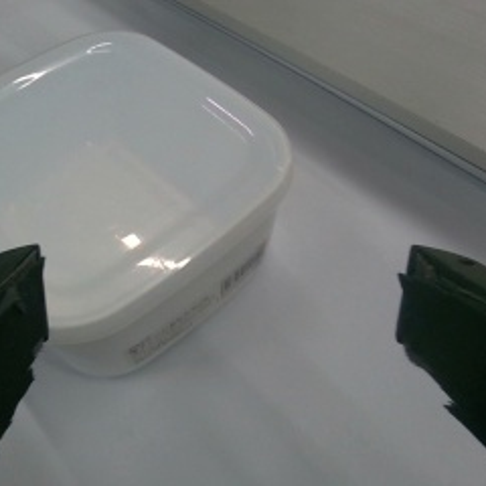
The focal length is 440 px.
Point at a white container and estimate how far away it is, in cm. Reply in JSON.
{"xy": [104, 158], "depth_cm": 15.8}
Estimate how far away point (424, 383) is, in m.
0.167
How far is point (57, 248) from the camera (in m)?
0.140
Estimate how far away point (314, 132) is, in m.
0.242
